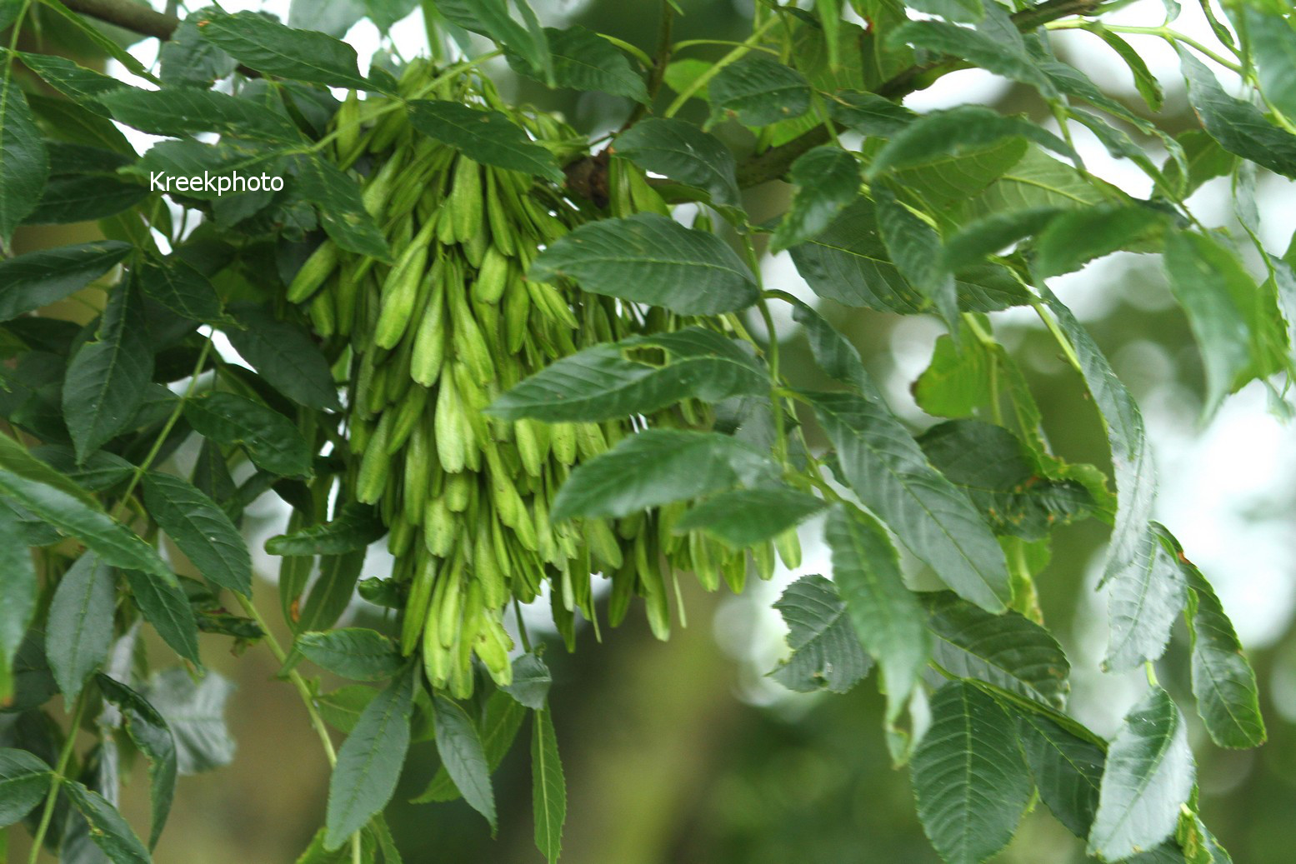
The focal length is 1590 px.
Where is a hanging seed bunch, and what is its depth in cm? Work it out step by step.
Position in the image: (450, 381)
Opposite edges: (408, 70), (569, 640)
Size in the image = √((569 − 408)² + (640 − 70)²) = 592 px
Actual size ≈ 18.0 cm
Distance from the camera = focal length × actual size ÷ size in the image = 1590 × 18.0 ÷ 592 = 48.3 cm
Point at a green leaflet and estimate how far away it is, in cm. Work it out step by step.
Position in the image: (634, 377)
Opposite edges: (489, 406), (753, 359)
Size in the image = √((753 − 489)² + (406 − 359)²) = 268 px
Actual size ≈ 6.9 cm
Distance from the camera = focal length × actual size ÷ size in the image = 1590 × 6.9 ÷ 268 = 40.9 cm
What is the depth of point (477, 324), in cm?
47.9
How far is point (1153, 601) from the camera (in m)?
0.46
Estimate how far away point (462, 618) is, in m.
0.48
